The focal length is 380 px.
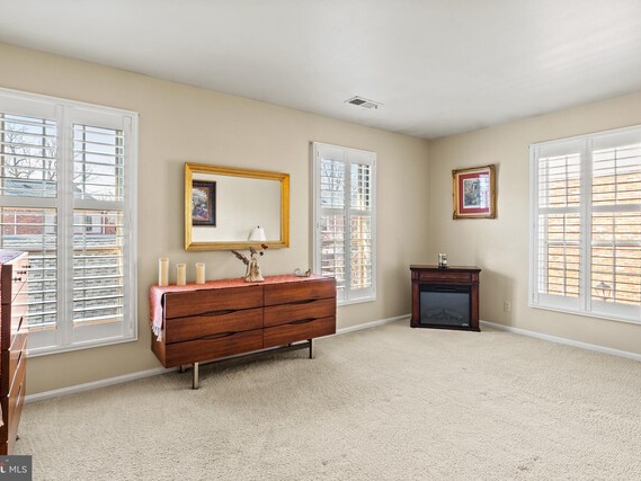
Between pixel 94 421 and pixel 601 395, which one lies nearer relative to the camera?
pixel 94 421

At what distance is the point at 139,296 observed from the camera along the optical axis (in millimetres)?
3198

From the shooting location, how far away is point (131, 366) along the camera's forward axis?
10.4 feet

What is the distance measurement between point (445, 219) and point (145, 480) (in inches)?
186

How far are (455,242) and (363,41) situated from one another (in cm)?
344

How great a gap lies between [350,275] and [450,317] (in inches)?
55.3

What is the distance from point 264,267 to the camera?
398 centimetres

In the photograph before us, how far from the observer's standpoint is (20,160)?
2.69 metres

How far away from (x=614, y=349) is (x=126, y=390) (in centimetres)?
456

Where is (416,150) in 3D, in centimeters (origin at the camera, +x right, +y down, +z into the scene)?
(138, -130, 554)

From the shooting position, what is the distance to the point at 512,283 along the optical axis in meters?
4.76

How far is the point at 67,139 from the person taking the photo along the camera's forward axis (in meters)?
2.86

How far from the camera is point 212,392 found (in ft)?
9.64

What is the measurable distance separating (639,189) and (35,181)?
205 inches

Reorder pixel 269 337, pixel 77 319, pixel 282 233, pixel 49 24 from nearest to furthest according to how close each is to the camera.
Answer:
pixel 49 24
pixel 77 319
pixel 269 337
pixel 282 233

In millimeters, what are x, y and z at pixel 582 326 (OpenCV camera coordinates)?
(2792, 911, 4126)

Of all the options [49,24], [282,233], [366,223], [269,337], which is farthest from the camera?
[366,223]

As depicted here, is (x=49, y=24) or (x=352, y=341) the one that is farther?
(x=352, y=341)

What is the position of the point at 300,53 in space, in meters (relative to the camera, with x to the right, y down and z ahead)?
(-0.15, -1.41, 2.87)

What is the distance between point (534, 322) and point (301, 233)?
2.94 metres

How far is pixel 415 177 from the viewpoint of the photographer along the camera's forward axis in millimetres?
5523

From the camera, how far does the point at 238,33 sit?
257 cm

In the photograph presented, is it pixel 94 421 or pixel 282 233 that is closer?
pixel 94 421
